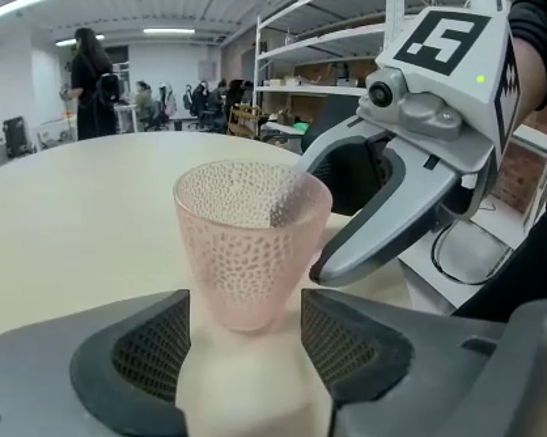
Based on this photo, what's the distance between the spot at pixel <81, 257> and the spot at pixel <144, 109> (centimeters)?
432.2 cm

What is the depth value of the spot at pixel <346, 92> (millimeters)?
1274 mm

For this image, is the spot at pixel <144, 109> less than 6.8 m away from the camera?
yes

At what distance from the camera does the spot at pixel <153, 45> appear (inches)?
155.1 in

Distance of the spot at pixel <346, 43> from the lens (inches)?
49.3 in

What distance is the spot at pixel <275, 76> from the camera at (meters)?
2.964 m

